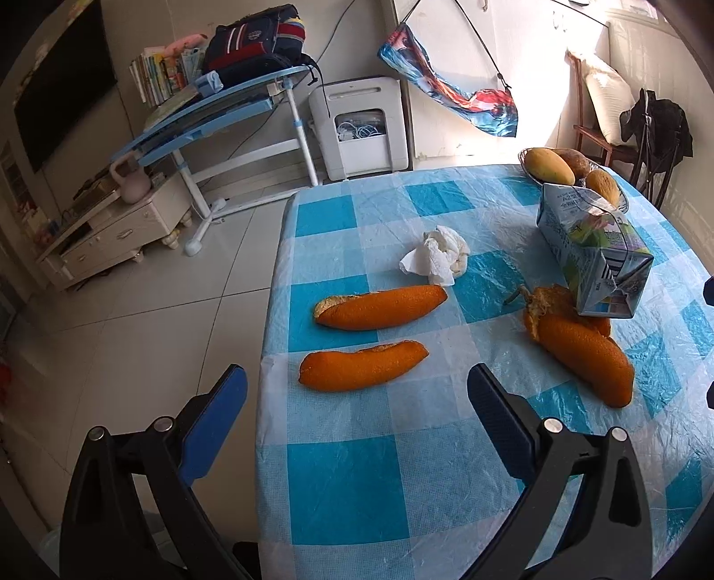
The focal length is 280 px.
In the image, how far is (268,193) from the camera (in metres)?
1.26

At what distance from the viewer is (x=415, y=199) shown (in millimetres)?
250

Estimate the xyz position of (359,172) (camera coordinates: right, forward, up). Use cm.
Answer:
(1.6, 110.8, 50.5)

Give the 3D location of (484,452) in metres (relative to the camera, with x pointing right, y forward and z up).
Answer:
(0.063, 0.106, -0.079)

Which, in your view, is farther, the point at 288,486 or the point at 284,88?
the point at 284,88

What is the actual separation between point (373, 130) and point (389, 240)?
0.98 m

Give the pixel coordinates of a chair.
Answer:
(595, 133)

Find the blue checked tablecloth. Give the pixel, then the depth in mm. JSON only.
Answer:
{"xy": [348, 482], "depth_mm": 108}

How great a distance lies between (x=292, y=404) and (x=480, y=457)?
0.10 m

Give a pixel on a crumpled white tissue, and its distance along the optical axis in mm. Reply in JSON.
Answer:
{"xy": [435, 255], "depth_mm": 171}

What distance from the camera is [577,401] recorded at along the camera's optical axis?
10.8 cm

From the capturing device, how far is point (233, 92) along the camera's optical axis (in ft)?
1.88

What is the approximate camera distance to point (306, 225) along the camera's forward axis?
0.810ft

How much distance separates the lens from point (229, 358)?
688 mm

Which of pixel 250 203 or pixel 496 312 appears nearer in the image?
pixel 496 312

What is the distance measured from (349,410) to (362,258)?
0.11 meters

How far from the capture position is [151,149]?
0.71 metres

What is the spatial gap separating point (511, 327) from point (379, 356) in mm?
85

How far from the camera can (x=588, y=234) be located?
117 mm

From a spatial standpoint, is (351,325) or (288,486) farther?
(351,325)

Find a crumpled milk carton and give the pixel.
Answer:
(594,254)
